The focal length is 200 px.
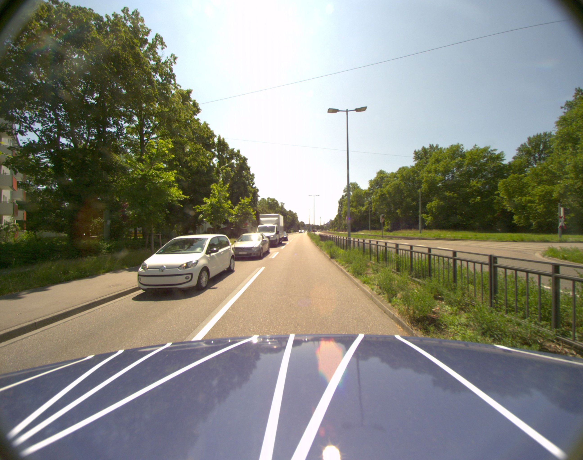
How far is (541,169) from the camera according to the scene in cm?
3362

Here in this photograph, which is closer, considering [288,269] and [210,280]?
[210,280]

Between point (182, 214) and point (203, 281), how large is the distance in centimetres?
2010

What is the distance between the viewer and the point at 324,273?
774cm

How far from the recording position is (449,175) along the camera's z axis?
54111 millimetres

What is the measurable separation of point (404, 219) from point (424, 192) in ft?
31.7

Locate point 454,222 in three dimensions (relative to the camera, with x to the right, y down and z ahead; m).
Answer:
(45.14, -2.60, 57.20)

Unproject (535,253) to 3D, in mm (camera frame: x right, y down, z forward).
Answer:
(14176, 1258, 11948)

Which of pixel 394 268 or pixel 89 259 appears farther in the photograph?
pixel 89 259

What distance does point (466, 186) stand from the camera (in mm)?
59273

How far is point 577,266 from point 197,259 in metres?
14.4

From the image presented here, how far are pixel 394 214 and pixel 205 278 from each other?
2775 inches

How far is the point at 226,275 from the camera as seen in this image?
7772mm

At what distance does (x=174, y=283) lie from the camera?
4.86 metres

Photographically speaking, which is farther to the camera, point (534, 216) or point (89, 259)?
point (534, 216)

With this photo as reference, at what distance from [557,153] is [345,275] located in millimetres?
54878

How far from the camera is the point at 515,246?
1623cm

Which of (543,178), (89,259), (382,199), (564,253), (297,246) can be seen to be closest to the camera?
(89,259)

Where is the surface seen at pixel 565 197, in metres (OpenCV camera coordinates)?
(38.61, -4.87, 28.95)

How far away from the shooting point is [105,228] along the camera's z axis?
1447 cm

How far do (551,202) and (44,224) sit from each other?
90421 millimetres

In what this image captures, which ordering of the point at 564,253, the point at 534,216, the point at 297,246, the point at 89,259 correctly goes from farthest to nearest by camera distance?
the point at 534,216, the point at 297,246, the point at 564,253, the point at 89,259

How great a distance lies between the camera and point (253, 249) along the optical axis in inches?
428
